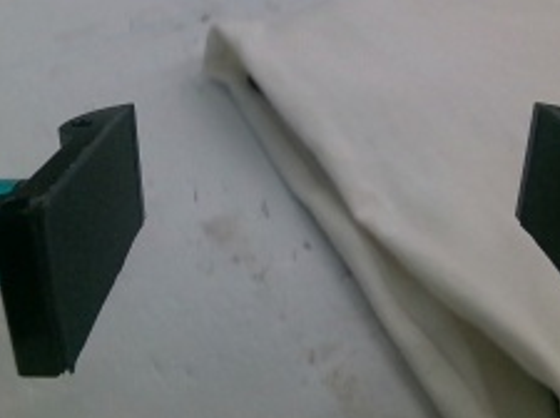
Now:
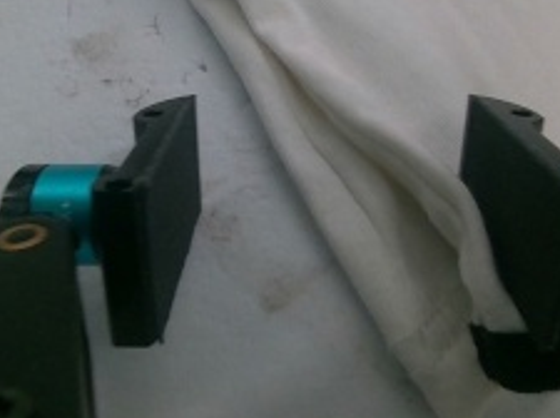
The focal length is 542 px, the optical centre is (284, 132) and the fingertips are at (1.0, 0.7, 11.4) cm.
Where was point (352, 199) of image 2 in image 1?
[446, 362]
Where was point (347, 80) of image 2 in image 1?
[437, 258]
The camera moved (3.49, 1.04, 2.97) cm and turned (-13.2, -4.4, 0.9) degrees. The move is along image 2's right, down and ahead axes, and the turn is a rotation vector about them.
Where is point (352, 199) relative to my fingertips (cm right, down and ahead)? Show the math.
Match in image 1: (446, 362)
Lens distortion: small
With the camera's turn undone = (446, 362) rotated by (13.2, 4.4, -0.9) degrees = (483, 227)
Parallax in x = 483 - 352 = 131 px
Pixels from centre = 483 - 284 = 199 px
Depth = (focal length * move right - pixels from centre * move ahead) / parallax = (542 * 3.49 - 199 * 2.97) / 131 = (1891.58 - 591.03) / 131 = 1300.55 / 131 = 9.9 cm
Right of the camera = (x - centre x) * depth / focal length = (352 - 284) * 9.9 / 542 = 1.2 cm
Down from the camera = (y - centre y) * depth / focal length = (199 - 132) * 9.9 / 542 = 1.2 cm
Offset = (right, down, depth) - fingertips = (1.2, 1.2, 9.9) - (1.0, 0.7, 11.4) = (0.2, 0.5, -1.5) cm
Between the fingers? yes
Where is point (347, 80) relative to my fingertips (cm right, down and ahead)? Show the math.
Match in image 1: (437, 258)
Lens distortion: small
With the camera's turn undone = (437, 258) rotated by (13.2, 4.4, -0.9) degrees = (480, 130)
Parallax in x = 480 - 347 = 133 px
Pixels from centre = 480 - 284 = 196 px
Depth = (focal length * move right - pixels from centre * move ahead) / parallax = (542 * 3.49 - 196 * 2.97) / 133 = (1891.58 - 582.12) / 133 = 1309.46 / 133 = 9.8 cm
Right of the camera = (x - centre x) * depth / focal length = (347 - 284) * 9.8 / 542 = 1.1 cm
Down from the camera = (y - centre y) * depth / focal length = (80 - 132) * 9.8 / 542 = -0.9 cm
Offset = (right, down, depth) - fingertips = (1.1, -0.9, 9.8) - (1.0, 0.7, 11.4) = (0.1, -1.6, -1.6) cm
Between the fingers? no
